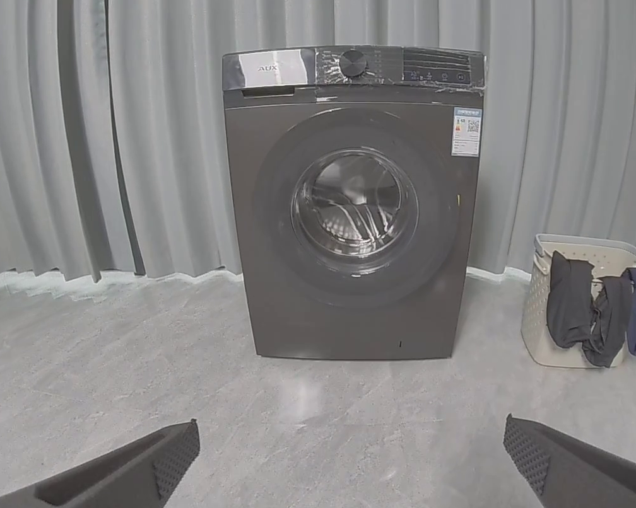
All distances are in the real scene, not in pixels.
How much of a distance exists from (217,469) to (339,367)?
1.438 ft

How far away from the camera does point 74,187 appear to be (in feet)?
3.980

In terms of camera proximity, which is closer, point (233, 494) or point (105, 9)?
point (233, 494)

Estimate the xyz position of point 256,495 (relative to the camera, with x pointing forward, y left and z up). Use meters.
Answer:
(0.568, 0.132, -0.487)

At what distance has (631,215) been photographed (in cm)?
122.0

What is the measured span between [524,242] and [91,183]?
1.986 meters

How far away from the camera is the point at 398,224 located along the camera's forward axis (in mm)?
766

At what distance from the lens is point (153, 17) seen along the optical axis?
1.082 m

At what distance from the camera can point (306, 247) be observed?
2.609ft

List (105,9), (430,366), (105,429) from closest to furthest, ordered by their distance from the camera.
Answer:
(105,429) → (430,366) → (105,9)

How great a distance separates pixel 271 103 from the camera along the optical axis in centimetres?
68.6

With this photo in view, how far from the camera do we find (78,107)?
117.2 cm

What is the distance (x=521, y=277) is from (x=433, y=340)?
81.0 cm

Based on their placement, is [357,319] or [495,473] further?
[357,319]

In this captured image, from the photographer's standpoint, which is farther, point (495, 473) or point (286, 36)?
point (286, 36)

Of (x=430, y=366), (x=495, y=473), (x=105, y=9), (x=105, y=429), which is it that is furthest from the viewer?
(x=105, y=9)

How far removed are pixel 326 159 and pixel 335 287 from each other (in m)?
0.306

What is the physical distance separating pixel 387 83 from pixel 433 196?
0.264 metres

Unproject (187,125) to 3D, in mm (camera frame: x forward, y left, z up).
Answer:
(1292, 552, 541)

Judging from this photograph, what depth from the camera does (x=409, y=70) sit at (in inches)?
24.60

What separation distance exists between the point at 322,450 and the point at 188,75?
1416 millimetres

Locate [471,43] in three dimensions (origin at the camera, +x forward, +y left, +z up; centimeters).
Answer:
(101.8, -55.5, 78.9)

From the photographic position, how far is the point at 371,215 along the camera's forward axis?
2.579 feet
